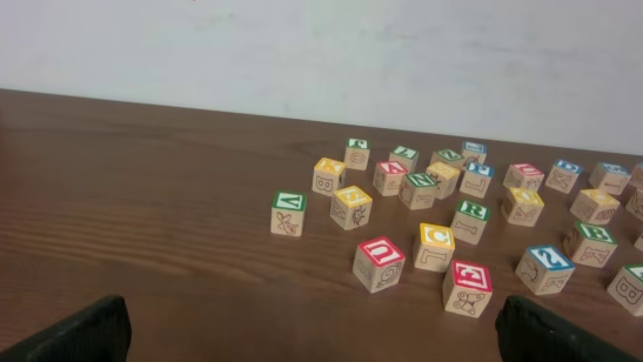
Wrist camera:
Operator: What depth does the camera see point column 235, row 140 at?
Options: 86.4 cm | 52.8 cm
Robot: 52.8 cm
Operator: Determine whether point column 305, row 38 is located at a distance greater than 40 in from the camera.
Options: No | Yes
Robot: No
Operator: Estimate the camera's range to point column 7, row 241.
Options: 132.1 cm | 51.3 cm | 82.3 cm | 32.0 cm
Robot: 32.0 cm
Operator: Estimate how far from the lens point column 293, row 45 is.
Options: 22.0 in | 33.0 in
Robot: 22.0 in
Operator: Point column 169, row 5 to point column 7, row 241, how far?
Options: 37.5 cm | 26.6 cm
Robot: 37.5 cm
